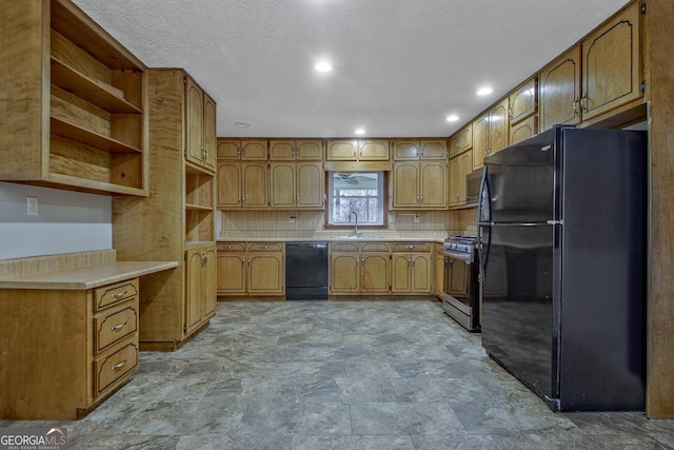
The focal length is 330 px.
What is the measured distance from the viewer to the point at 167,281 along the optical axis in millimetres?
2902

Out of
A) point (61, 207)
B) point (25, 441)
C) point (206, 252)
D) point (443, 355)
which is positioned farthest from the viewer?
point (206, 252)

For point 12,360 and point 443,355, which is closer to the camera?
point 12,360

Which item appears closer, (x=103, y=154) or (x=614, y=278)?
(x=614, y=278)

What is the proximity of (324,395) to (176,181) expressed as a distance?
2114 mm

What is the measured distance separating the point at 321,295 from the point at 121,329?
299 cm

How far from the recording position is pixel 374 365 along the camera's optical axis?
8.69ft

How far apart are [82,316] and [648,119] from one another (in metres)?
3.38

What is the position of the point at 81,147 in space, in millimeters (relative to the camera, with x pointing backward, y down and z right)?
(-2484, -584, -1913)

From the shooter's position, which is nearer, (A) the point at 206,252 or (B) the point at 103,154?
(B) the point at 103,154

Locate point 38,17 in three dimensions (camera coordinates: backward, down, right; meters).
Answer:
(-1.83, -1.14, -1.65)

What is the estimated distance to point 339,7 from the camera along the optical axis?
201 centimetres

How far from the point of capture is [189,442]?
1.70 metres

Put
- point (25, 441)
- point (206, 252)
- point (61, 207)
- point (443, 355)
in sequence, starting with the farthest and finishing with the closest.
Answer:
point (206, 252), point (443, 355), point (61, 207), point (25, 441)

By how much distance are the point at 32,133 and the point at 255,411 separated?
6.60 feet

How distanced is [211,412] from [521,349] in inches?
81.2

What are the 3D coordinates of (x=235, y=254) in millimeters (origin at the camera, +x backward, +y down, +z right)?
(-4809, 427, -1473)

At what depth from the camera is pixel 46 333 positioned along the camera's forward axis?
6.11ft

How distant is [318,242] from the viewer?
15.9ft

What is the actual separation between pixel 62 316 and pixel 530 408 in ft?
9.15

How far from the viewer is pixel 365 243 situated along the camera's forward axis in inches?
191

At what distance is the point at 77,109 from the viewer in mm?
2404

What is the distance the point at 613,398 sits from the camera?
1.96m
